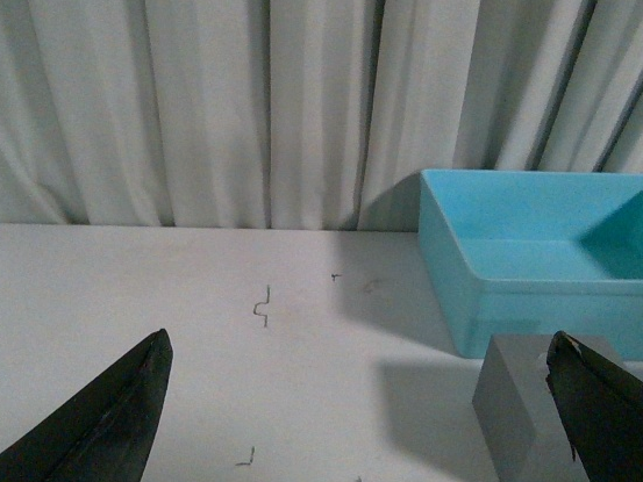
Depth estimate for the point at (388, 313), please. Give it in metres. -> 0.515 metres
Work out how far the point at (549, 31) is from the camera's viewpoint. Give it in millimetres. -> 507 millimetres
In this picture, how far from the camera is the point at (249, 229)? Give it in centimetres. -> 66.1 centimetres
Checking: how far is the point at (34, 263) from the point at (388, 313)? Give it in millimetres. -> 444 millimetres
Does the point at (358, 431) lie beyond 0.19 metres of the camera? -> Yes
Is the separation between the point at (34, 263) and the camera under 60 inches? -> Yes
